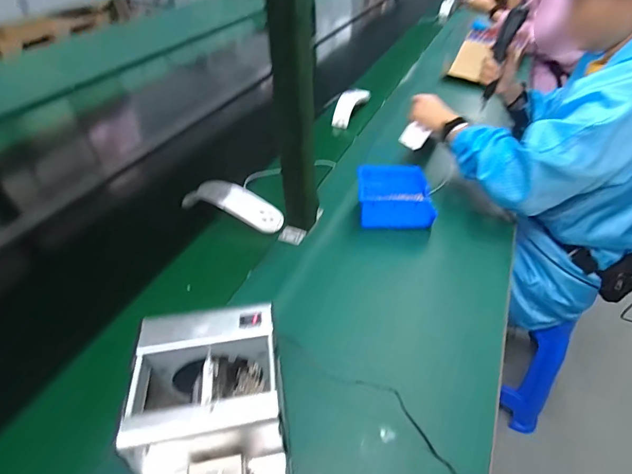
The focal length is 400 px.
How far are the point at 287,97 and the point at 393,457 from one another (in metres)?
0.471

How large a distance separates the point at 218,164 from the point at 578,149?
1237mm

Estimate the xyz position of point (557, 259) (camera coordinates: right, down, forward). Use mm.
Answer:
(515, 49, 811)

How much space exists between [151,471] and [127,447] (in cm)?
2.9

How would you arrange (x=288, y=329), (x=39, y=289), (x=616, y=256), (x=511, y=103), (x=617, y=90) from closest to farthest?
(x=288, y=329)
(x=617, y=90)
(x=616, y=256)
(x=511, y=103)
(x=39, y=289)

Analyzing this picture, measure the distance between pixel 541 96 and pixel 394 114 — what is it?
1.234 feet

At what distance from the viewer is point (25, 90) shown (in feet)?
3.915

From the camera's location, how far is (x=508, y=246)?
2.234 feet

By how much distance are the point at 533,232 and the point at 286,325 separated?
59.6cm

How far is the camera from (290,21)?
0.504 meters

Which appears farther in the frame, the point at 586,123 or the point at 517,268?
the point at 517,268

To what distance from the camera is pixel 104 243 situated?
1377 millimetres

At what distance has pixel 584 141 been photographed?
1.969 ft

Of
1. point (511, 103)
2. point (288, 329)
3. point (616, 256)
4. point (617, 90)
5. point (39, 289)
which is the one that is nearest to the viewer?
point (288, 329)

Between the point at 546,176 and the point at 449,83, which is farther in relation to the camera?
the point at 449,83

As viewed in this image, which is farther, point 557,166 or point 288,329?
point 557,166

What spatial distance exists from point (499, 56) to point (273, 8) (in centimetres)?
60.2

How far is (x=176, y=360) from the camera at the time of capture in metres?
0.402

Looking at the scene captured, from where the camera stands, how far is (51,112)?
52.80 inches

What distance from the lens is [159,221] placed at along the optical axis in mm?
1439

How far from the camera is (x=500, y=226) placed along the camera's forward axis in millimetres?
723

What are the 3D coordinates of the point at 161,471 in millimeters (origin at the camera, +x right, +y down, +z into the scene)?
(-122, 190, 338)

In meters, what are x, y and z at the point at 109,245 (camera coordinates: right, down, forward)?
(-0.657, 0.029, 1.380)
